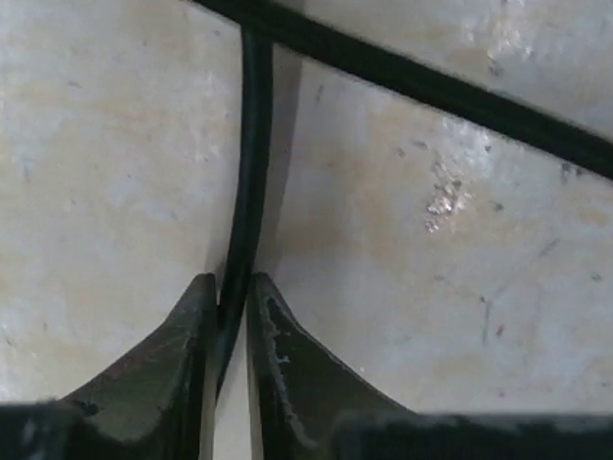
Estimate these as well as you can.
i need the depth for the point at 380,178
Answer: 0.139 m.
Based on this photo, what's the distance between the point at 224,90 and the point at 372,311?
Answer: 0.063 m.
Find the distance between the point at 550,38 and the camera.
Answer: 0.125 m.
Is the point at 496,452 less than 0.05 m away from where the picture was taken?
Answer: Yes.
